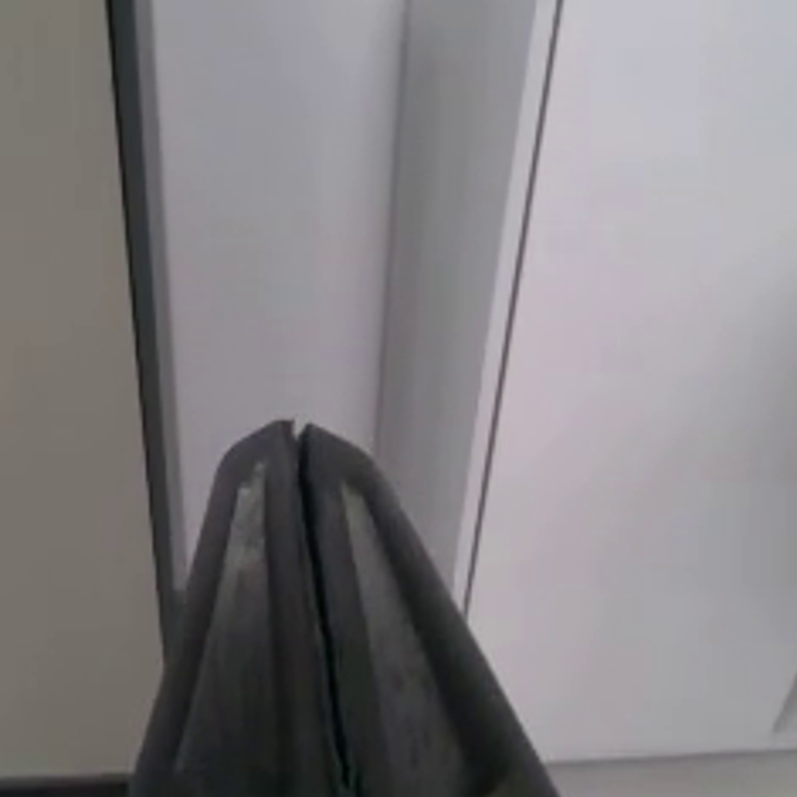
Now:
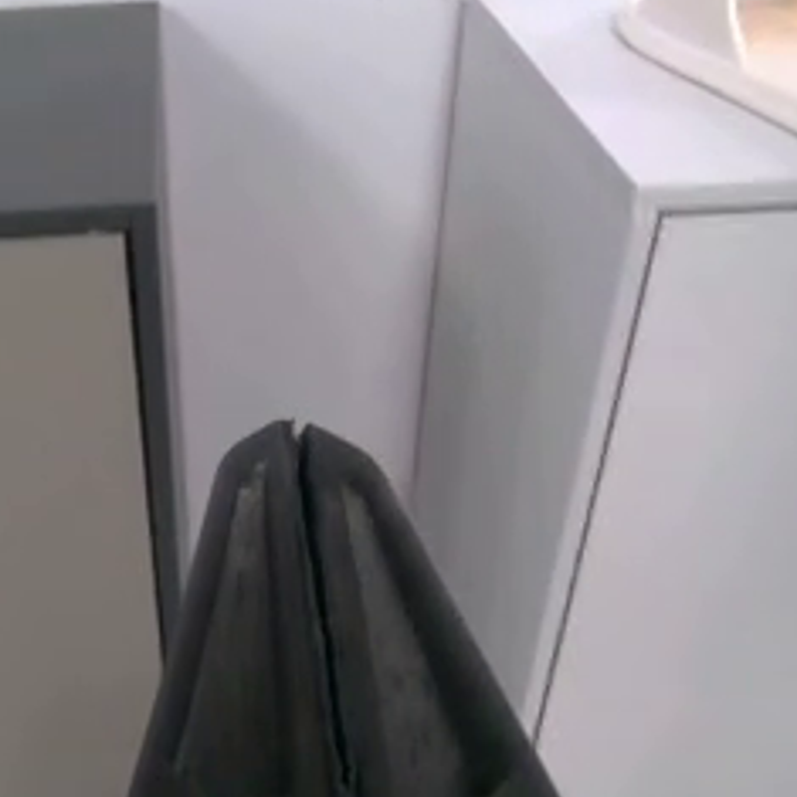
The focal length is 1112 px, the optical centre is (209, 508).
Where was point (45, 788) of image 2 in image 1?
[27, 471]
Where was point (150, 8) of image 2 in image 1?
out of view
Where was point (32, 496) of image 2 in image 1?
[13, 121]
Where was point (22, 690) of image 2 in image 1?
[4, 350]
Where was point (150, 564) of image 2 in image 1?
[126, 204]
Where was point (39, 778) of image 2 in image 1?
[20, 459]
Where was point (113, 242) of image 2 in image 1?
out of view
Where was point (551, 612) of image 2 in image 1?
[507, 263]
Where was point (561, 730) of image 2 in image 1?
[521, 409]
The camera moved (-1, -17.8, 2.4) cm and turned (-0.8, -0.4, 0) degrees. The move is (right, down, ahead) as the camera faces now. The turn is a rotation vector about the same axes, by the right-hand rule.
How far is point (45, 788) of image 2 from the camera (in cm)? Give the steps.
Match in image 1: (27, 471)
Lens distortion: small
Corrected for the turn = (27, 471) rotated by (0.8, 0.4, 0) degrees = (35, 455)
Parallax in y = 455 - 788 = -333 px
Pixels from centre = 455 - 508 = -53 px
Depth = (focal length * move down - pixels from centre * move ahead) / parallax = (1112 * (-17.8) - (-53) * 2.4) / (-333) = (-19793.6 - (-127.2)) / (-333) = -19666.4 / (-333) = 59.1 cm
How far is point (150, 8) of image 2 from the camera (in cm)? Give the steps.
Match in image 1: out of view, so can't triangulate
Depth ≈ 58.9 cm
